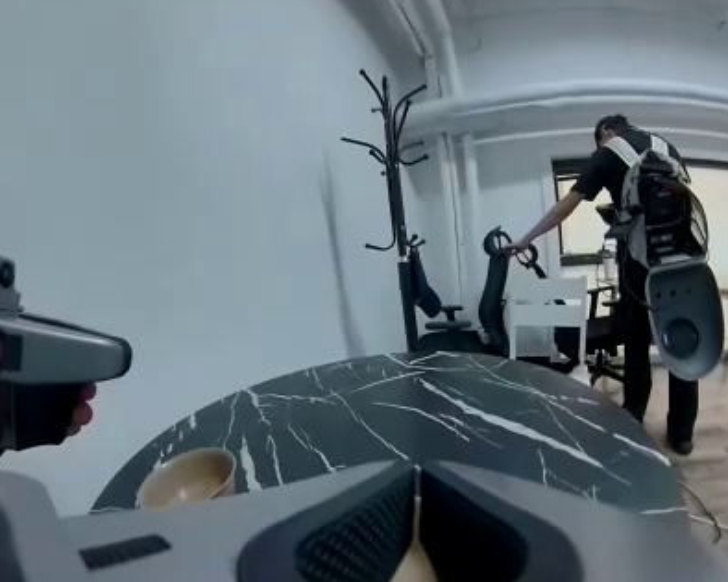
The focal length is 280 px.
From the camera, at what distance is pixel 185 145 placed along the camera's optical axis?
2.349 ft

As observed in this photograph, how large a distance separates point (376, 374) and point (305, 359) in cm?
50.8

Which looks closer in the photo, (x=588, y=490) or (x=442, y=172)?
(x=588, y=490)

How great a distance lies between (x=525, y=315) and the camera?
1.192 meters

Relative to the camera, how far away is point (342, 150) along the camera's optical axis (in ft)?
4.687

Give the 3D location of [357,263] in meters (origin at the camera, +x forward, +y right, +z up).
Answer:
(1.465, -0.035, 0.145)

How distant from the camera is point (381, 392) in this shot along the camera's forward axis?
1.686 ft

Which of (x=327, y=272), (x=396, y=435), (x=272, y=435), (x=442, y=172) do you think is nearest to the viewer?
(x=396, y=435)

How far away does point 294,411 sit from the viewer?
491 millimetres

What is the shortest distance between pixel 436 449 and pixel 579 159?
8.676 feet

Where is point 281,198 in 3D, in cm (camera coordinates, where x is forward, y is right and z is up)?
(104.3, -31.2, 34.7)

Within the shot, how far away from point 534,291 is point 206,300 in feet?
4.315

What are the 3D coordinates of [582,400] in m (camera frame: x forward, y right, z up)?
(0.325, 0.337, -0.165)

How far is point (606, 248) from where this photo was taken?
184.4 cm

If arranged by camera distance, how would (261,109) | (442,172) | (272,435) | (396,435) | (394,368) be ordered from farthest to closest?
(442,172) → (261,109) → (394,368) → (272,435) → (396,435)

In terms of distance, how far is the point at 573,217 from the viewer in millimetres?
1965

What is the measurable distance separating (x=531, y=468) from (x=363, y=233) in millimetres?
1421

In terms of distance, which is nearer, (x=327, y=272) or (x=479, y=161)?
(x=327, y=272)

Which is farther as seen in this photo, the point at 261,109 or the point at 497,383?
the point at 261,109

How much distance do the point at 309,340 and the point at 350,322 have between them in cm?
30.0

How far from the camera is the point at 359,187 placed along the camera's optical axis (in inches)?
61.17

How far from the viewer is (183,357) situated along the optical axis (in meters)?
0.663

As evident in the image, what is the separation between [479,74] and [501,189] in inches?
39.16
